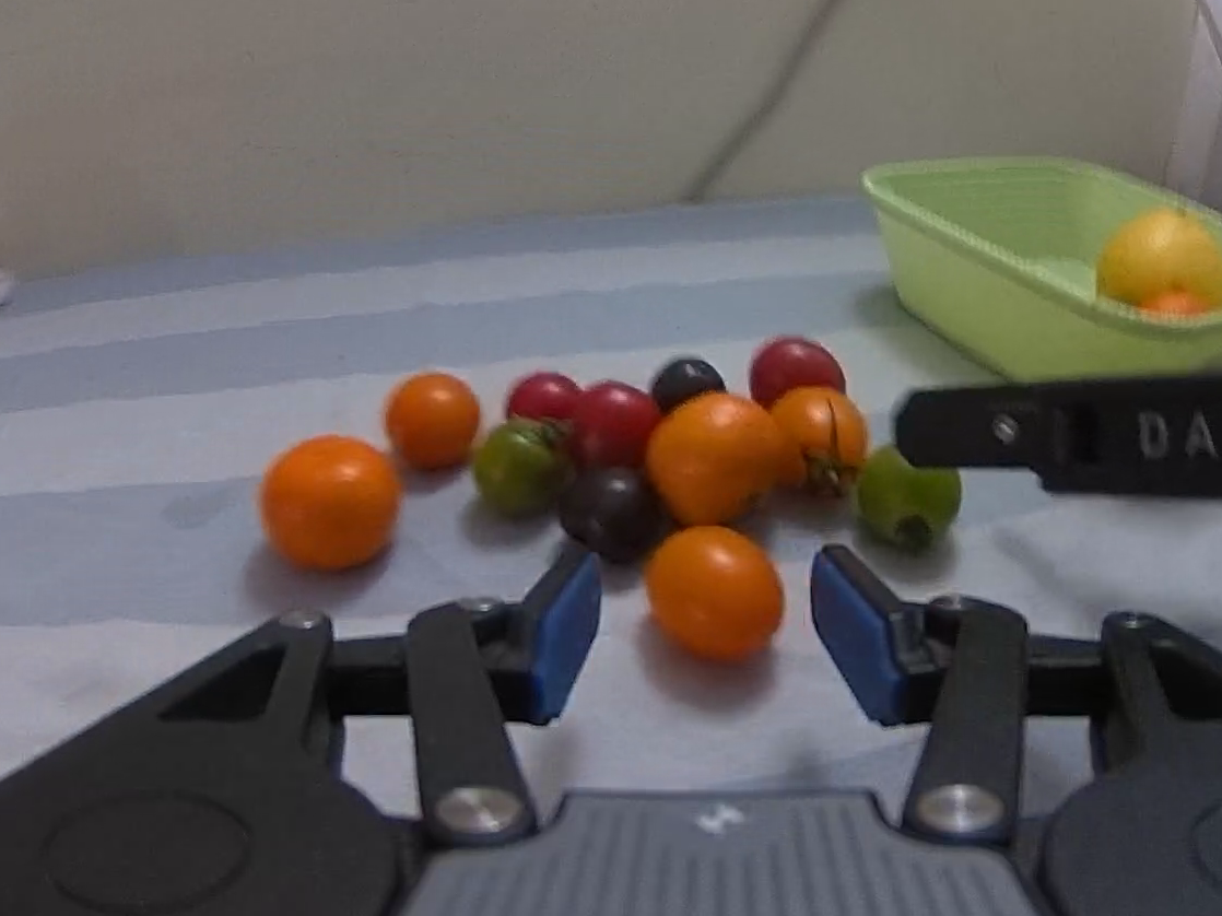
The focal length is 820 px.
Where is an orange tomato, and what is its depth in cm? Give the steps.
Location: (713, 589)
Edge pixels: (659, 547), (770, 639)
Apparent size = √((770 - 659)² + (639 - 547)²) = 144 px
Physical size ≈ 3.2 cm
Distance = focal length · physical size / apparent size = 820 · 3.2 / 144 = 18.2 cm
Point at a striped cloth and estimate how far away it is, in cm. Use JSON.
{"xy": [39, 515], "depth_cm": 19.4}
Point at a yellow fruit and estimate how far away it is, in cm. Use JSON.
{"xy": [1163, 254], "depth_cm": 28.9}
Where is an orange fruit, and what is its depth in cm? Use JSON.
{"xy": [330, 495], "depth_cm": 18.5}
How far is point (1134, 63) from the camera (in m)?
0.541
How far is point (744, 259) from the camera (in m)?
0.396
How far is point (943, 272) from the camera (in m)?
0.301
